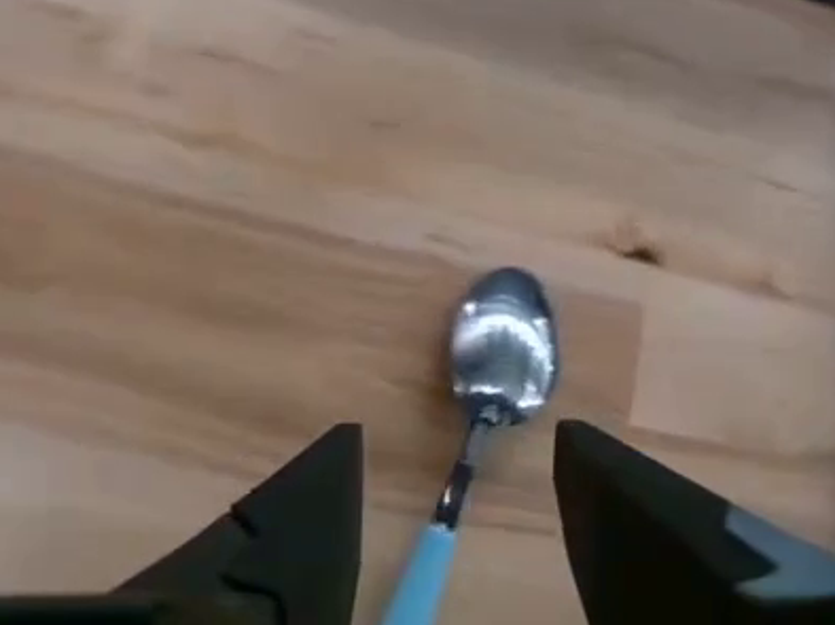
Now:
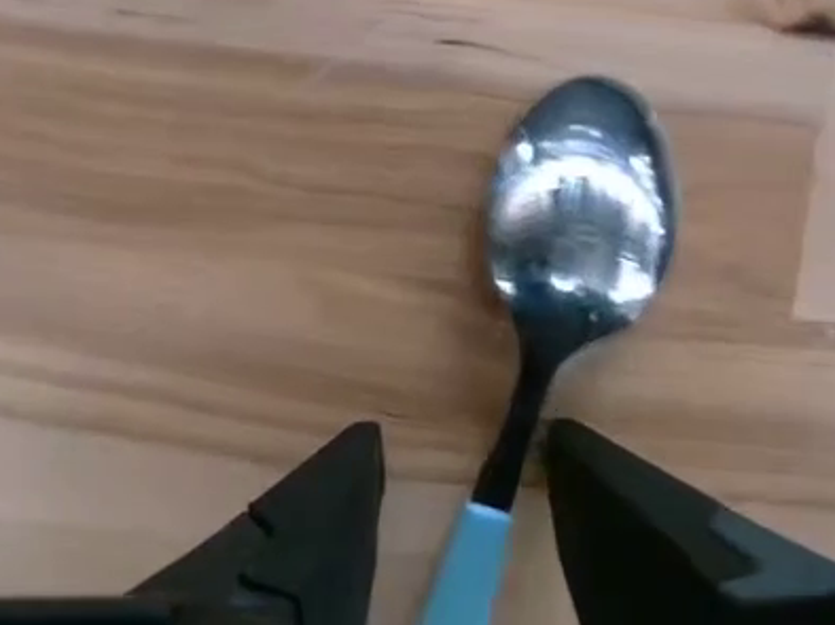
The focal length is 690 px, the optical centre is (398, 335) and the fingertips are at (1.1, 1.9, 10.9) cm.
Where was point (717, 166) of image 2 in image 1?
[582, 328]
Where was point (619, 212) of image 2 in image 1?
[526, 351]
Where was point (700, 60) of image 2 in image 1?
[575, 266]
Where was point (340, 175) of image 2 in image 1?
[361, 310]
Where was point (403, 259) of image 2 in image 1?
[393, 365]
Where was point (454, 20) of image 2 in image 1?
[436, 226]
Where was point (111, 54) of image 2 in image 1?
[232, 218]
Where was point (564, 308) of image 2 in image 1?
[493, 405]
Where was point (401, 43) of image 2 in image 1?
[403, 236]
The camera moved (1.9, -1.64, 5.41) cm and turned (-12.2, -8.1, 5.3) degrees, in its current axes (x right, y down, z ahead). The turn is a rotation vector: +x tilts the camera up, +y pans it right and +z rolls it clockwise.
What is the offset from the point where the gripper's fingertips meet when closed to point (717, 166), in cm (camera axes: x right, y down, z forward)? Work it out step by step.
Same point in image 1: (582, 328)
Lens distortion: small, but there's too little parallax to triangulate reliably
Depth ~ 10.2 cm
Right of the camera = (x - centre x) * depth / focal length = (717 - 398) * 10.2 / 690 = 4.7 cm
Down from the camera = (y - centre y) * depth / focal length = (166 - 335) * 10.2 / 690 = -2.5 cm
From the fingertips = (right, down, depth) - fingertips = (4.7, -2.5, 10.2) - (1.1, 1.9, 10.9) = (3.6, -4.4, -0.7) cm
Would the fingertips close on that exact spot? no
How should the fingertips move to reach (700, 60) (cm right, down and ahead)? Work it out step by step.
Same point in image 1: (575, 266)
Lens distortion: small, but there's too little parallax to triangulate reliably
Depth ~ 10.0 cm
Right of the camera = (x - centre x) * depth / focal length = (700 - 398) * 10.0 / 690 = 4.4 cm
Down from the camera = (y - centre y) * depth / focal length = (60 - 335) * 10.0 / 690 = -4.0 cm
From the fingertips = (right, down, depth) - fingertips = (4.4, -4.0, 10.0) - (1.1, 1.9, 10.9) = (3.3, -5.9, -0.9) cm
Would the fingertips close on that exact spot? no
